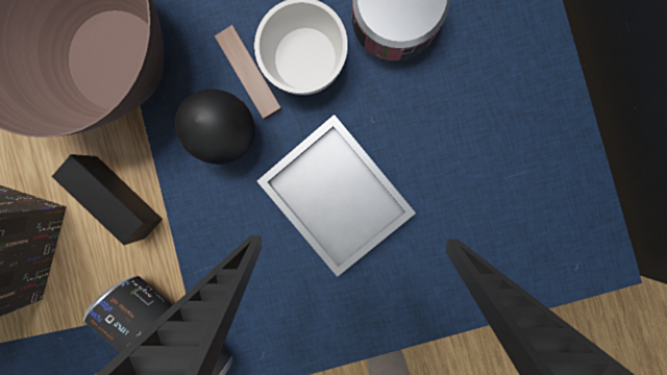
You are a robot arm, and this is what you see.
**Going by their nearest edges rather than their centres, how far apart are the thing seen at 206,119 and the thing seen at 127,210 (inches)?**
3.3

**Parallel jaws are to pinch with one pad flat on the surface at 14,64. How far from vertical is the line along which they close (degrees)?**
61

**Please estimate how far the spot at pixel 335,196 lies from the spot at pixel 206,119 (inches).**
5.2

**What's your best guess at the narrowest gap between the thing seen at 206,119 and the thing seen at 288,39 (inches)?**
1.2

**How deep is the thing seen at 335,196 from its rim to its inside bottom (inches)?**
0.4

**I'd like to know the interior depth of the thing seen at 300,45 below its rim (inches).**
1.1

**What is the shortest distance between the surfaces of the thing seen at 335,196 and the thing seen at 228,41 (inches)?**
1.7

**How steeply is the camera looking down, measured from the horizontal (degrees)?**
87

